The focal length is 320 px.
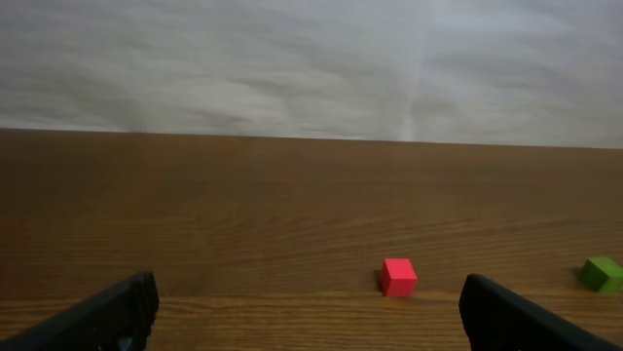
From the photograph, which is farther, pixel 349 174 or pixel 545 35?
pixel 545 35

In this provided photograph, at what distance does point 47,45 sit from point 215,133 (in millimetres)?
305

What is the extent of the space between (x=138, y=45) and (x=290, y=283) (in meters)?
0.477

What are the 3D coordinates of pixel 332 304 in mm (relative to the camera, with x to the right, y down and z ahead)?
(27, 123, 303)

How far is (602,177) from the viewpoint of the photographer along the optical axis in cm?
58.3

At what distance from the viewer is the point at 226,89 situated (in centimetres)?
58.9

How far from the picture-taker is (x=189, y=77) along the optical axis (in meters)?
0.571

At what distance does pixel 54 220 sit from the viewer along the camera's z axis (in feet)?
1.240

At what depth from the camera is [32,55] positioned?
529 mm

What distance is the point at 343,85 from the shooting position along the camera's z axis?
0.603 metres

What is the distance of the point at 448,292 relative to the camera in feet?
1.065

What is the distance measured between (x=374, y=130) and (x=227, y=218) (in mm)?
382

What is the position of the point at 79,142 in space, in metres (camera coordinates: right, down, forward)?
(-0.406, -0.060, 0.565)

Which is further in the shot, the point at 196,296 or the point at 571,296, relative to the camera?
the point at 571,296

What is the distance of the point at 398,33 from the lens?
56.0 cm

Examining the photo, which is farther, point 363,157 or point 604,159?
point 604,159

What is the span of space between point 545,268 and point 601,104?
0.520 meters
